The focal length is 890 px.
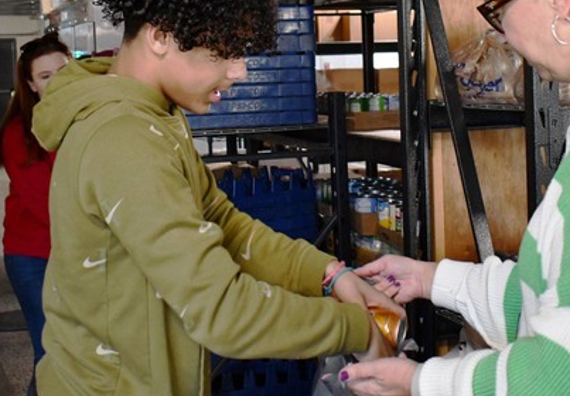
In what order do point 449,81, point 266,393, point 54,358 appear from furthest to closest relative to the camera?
1. point 266,393
2. point 449,81
3. point 54,358

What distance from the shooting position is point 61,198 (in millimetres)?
1446

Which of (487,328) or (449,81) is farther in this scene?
(449,81)

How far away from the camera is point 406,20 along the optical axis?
242 cm

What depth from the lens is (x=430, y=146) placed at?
250 centimetres

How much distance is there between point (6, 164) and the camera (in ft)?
11.8

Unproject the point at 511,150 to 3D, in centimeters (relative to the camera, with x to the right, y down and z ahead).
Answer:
(71, -15, 282)

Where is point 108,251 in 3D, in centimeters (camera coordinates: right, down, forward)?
(-28, 8, 141)

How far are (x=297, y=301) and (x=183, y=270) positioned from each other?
0.74 feet

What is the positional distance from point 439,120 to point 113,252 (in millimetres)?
1299

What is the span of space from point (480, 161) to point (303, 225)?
88 cm

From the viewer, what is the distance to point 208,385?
160 cm

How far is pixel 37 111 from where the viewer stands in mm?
1556

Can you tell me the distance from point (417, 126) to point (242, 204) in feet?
3.40

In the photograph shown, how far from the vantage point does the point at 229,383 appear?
3335mm

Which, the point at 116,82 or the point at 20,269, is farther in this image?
the point at 20,269

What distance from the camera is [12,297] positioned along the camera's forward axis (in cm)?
692

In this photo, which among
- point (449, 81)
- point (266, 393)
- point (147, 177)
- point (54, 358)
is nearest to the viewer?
point (147, 177)

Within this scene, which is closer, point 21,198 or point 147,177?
point 147,177

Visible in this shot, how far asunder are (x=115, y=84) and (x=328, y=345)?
556 mm

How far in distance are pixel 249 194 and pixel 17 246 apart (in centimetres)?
94

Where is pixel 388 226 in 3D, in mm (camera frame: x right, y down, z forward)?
(363, 101, 3157)

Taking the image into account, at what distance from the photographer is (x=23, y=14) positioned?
21.5 m
